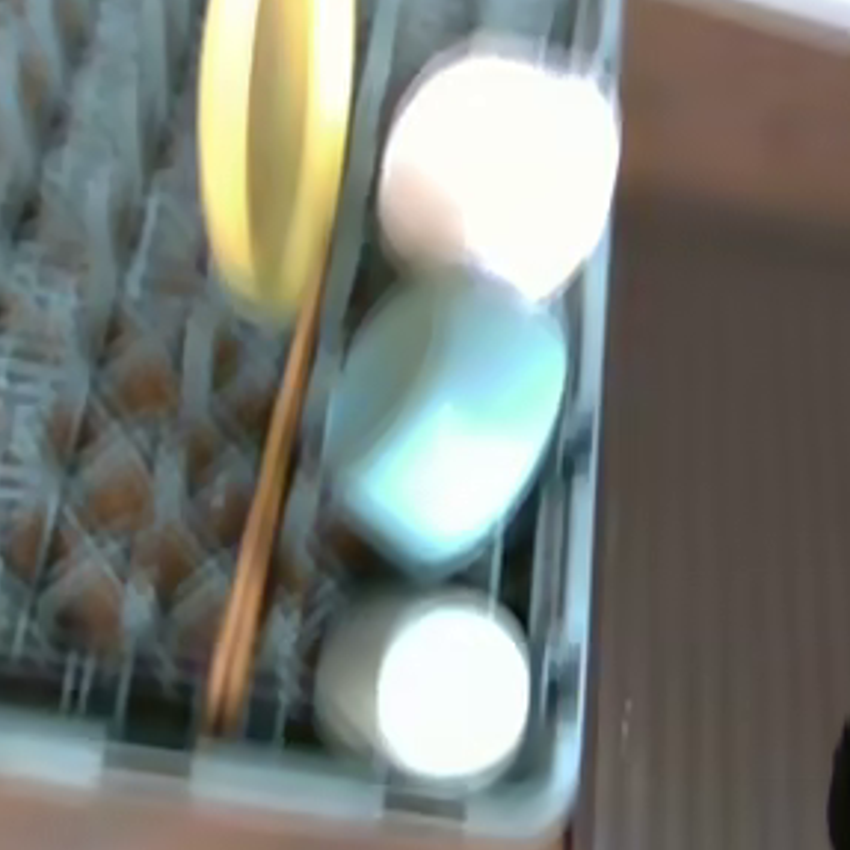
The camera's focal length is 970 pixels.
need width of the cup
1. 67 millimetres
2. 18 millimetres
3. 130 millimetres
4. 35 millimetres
1
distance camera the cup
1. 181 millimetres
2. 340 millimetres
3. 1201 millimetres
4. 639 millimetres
2
